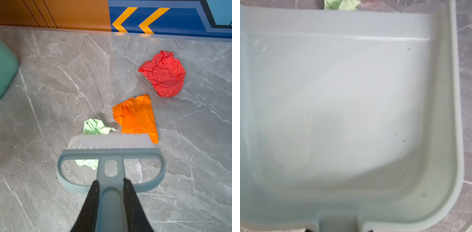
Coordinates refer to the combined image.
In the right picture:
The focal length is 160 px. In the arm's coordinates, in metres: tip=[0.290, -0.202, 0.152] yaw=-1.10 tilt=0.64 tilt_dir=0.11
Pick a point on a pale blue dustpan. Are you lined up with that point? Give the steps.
Pale blue dustpan: at (333, 107)
Where the gripper would land, going straight down: (337, 220)
Offset right in the picture ≈ -0.002 m
Offset up in the picture ≈ 0.064 m
Picture right, in the arm's axes = (cos(yaw), sin(yaw)) = (cos(-1.10), sin(-1.10)) = (0.454, -0.891)
Picture up, in the arm's axes = (-sin(yaw), cos(yaw)) = (0.891, 0.454)
Move = offset right × picture right + offset up × picture up = -0.002 × (0.454, -0.891) + 0.064 × (0.891, 0.454) = (0.056, 0.031) m
Target = tip + move = (0.290, -0.202) + (0.056, 0.031) = (0.346, -0.171) m
Length of the move = √(0.056² + 0.031²) = 0.064 m
Lined up (within 0.02 m)? 0.064 ≥ 0.02, so no
